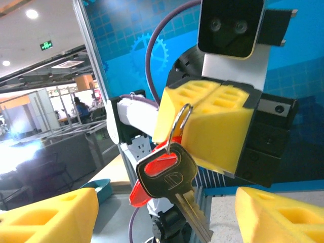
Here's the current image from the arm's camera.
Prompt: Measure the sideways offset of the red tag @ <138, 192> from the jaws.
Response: 1.3 centimeters left.

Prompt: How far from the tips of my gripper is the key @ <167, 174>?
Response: 1.3 centimeters.

